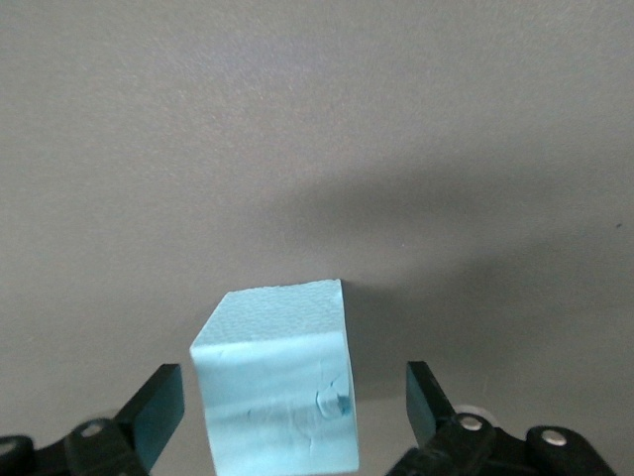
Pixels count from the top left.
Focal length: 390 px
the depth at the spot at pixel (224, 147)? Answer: 18.0 cm.
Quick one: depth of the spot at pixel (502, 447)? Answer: 10.1 cm.
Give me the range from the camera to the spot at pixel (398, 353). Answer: 19.9 cm.
